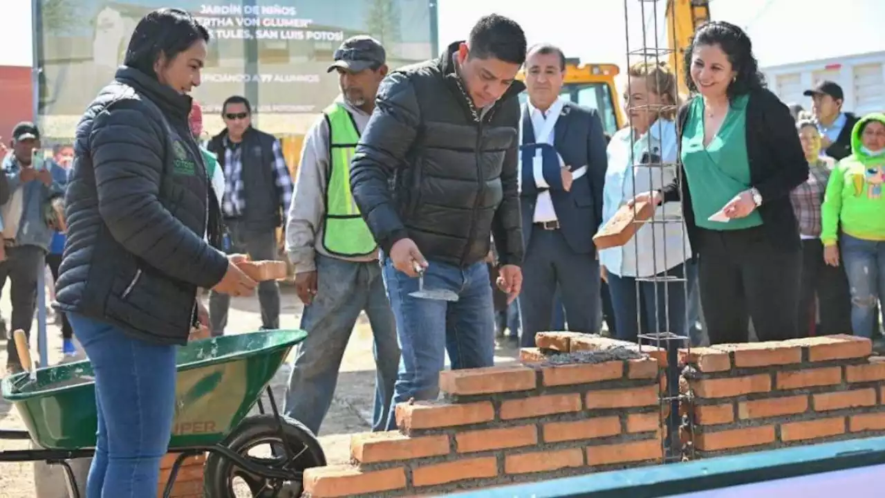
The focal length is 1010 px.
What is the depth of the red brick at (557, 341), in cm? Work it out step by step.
Opposite edges: (536, 335), (586, 335)
Physical size ≈ 19.8 cm
Size in the image = 586 - 536 = 50 px
Distance from the camera = focal length · physical size / size in the image = 1010 · 19.8 / 50 = 400.0 cm
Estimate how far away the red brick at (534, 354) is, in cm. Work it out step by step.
Opposite edges: (519, 356), (546, 355)
Physical size ≈ 11.0 cm
Size in the image = √((546 - 519)² + (356 - 355)²) = 27 px
Distance from the camera = focal length · physical size / size in the image = 1010 · 11.0 / 27 = 411.5 cm
